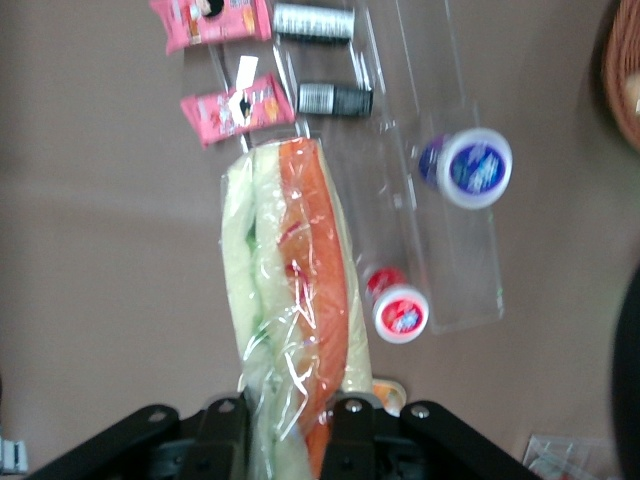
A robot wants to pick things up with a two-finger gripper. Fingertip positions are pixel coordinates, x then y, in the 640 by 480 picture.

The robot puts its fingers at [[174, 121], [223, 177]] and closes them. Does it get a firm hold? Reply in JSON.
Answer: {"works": false, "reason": "slips"}

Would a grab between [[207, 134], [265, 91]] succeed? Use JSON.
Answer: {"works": false, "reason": "too_narrow"}

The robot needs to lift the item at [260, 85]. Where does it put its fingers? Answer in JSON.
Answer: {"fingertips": [[231, 83], [249, 140]]}

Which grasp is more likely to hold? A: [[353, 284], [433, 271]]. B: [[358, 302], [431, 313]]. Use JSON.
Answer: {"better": "B", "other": "slips"}

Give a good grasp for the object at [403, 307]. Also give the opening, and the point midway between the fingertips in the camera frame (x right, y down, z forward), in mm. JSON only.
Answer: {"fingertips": [[363, 319], [429, 289]], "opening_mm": 80, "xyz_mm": [79, 71, 425]}

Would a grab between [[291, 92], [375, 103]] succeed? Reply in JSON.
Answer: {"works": true}

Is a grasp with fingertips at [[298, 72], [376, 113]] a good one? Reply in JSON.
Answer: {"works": true}

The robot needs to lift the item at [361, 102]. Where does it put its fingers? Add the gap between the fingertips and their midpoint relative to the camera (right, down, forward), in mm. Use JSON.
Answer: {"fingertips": [[331, 128], [334, 77]], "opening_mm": 50, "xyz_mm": [9, -140, 391]}

